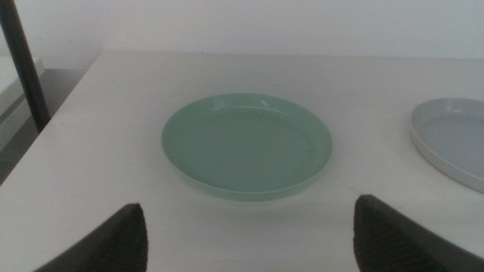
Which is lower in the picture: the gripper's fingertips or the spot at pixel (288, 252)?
the spot at pixel (288, 252)
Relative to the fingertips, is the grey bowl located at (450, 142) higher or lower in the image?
higher
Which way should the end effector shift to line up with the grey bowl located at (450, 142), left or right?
right
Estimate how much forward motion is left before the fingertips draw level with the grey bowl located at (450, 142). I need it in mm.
approx. 263 mm
